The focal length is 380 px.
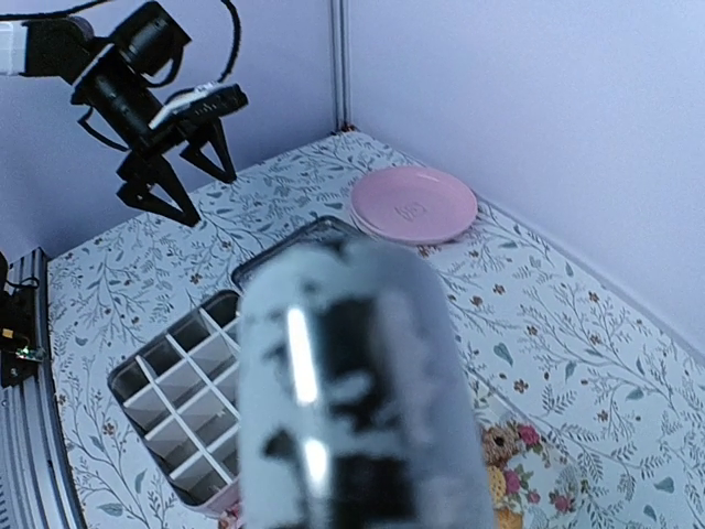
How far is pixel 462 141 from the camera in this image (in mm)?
615

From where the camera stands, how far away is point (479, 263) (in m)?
0.503

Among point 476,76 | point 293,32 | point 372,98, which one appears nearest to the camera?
point 476,76

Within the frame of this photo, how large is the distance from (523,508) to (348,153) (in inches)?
26.11

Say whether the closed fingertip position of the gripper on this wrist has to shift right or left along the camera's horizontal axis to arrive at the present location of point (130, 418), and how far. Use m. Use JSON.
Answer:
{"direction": "left", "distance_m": 0.215}

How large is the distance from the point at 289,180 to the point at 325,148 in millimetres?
136

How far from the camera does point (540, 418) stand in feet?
1.111

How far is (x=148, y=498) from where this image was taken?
281 mm

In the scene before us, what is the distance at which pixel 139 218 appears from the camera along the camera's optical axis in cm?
60.4

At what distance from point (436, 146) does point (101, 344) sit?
2.102ft

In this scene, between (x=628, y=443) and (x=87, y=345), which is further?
(x=87, y=345)

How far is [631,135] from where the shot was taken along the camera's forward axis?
0.369 meters

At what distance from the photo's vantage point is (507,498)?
279 millimetres

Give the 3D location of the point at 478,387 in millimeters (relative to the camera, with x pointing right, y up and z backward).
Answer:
(131, -132, -366)

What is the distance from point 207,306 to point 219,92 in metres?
0.229

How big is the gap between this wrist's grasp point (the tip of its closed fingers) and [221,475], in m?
0.238

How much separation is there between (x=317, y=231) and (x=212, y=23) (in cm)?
43.9

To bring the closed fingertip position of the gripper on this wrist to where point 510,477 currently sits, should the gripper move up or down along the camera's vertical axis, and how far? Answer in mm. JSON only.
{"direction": "down", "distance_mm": 151}

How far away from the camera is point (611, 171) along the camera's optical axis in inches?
16.34

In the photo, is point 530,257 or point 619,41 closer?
point 619,41

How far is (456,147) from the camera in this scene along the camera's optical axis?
2.073ft

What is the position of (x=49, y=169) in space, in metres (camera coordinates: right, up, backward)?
(-0.551, 0.168, -0.510)

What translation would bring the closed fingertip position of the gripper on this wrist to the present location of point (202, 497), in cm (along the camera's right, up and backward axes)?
(-13.9, -16.1, -18.2)

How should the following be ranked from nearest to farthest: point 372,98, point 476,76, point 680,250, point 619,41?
point 619,41, point 680,250, point 476,76, point 372,98

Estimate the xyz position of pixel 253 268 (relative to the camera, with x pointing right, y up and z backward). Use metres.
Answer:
(-0.137, -0.009, -0.504)

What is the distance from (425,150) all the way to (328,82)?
29.0 centimetres

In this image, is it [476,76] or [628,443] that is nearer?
[628,443]
